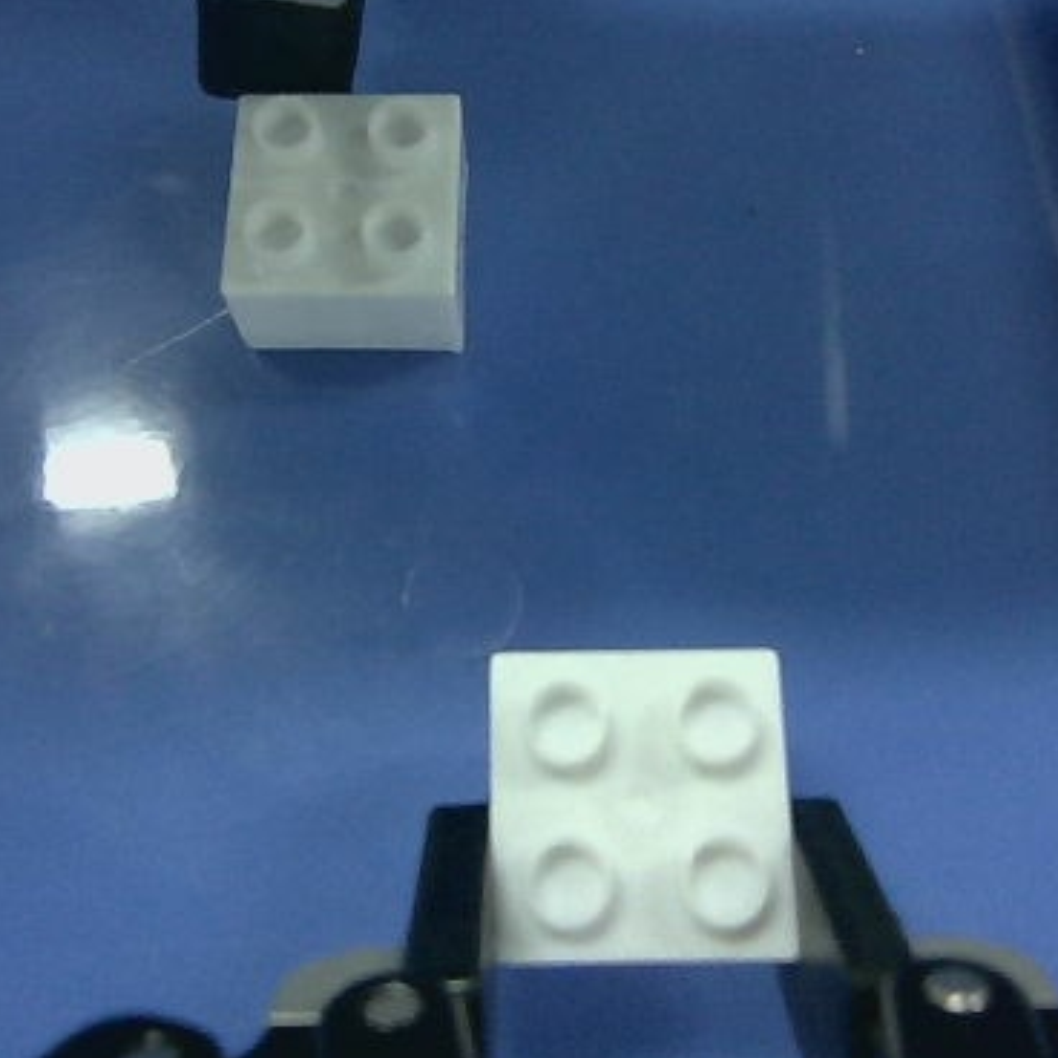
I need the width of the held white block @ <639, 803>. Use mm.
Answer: Side to side, the width of the held white block @ <639, 803> is about 31 millimeters.
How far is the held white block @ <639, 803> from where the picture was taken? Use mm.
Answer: The held white block @ <639, 803> has a depth from the camera of 139 millimeters.
